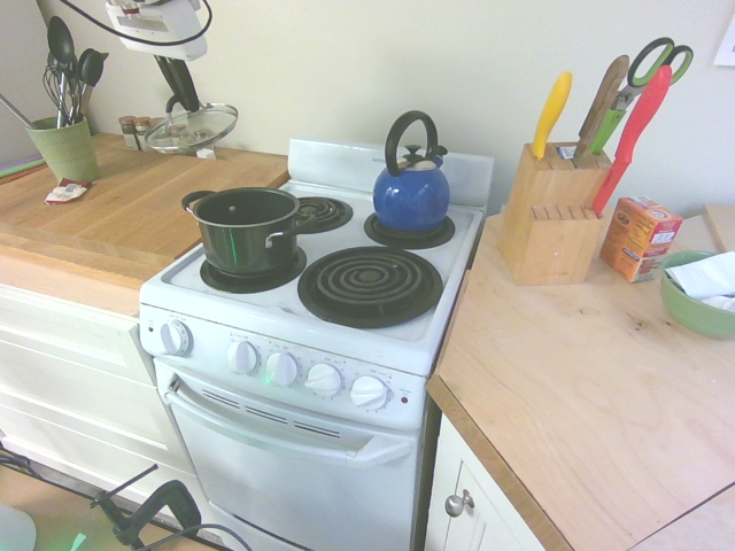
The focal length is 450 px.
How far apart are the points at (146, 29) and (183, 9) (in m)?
0.094
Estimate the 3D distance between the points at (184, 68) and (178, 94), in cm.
5.0
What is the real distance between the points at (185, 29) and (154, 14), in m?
0.042
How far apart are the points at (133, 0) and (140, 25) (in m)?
0.073
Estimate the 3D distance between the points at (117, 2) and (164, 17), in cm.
8.3
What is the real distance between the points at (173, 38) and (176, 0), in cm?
4.8
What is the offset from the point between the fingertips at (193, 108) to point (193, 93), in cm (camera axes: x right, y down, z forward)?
0.8, -1.7, -2.2
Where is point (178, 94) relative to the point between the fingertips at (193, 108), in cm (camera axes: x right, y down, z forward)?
-1.6, -1.5, -2.3
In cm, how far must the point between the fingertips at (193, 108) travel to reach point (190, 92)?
3.3
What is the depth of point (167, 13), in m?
0.614
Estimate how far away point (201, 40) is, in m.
0.654
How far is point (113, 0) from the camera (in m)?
0.632
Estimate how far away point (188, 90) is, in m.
0.752
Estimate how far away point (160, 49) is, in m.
0.688
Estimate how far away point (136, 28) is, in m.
0.697
